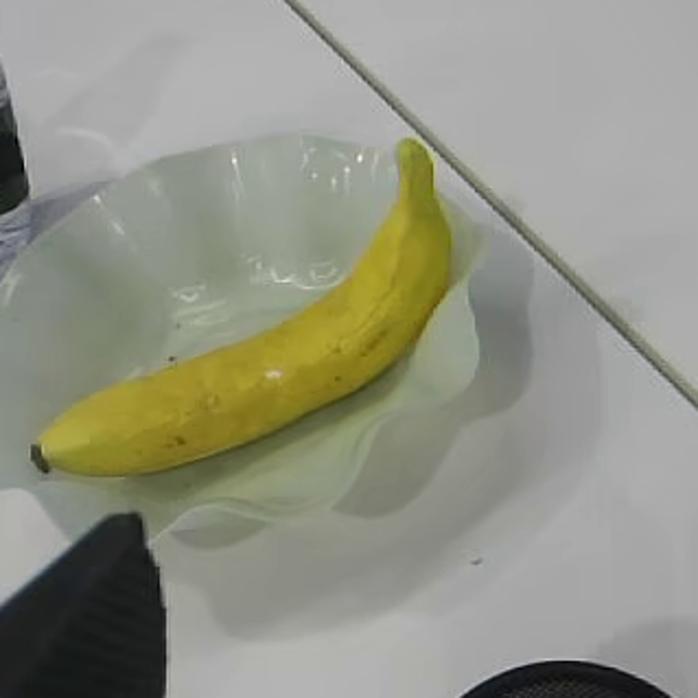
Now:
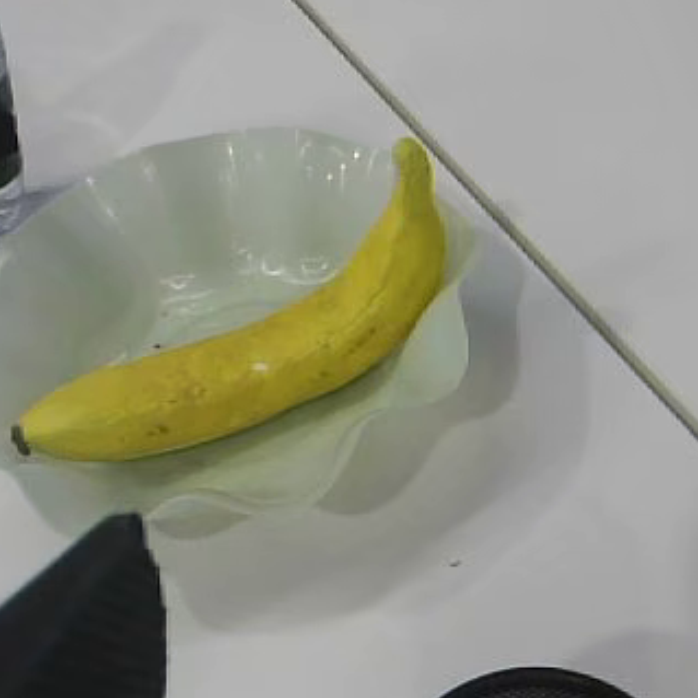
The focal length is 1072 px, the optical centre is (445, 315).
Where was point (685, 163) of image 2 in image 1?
[689, 150]
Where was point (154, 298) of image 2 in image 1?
[165, 311]
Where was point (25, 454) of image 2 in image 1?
[44, 472]
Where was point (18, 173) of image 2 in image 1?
[26, 196]
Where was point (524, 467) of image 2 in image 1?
[540, 461]
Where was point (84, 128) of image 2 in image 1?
[89, 145]
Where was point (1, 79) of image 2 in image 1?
[3, 105]
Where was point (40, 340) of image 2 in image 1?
[55, 358]
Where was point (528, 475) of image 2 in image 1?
[545, 470]
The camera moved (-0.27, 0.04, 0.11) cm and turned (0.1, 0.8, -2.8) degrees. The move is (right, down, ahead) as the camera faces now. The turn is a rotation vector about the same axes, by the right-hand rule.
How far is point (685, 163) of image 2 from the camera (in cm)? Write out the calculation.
In image 1: (689, 150)
Lens distortion: small
With the camera's turn undone = (689, 150) rotated by (-0.1, -0.8, 2.8) degrees = (681, 164)
Shift in x = 681 − 685 = -4 px, too small to triangulate
Estimated depth ≈ 55.3 cm
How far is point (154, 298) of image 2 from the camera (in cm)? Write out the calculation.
In image 1: (165, 311)
Lens distortion: small
With the camera's turn undone = (165, 311) rotated by (-0.1, -0.8, 2.8) degrees = (149, 299)
Shift in x = 149 − 154 = -5 px, too small to triangulate
Estimated depth ≈ 51.9 cm
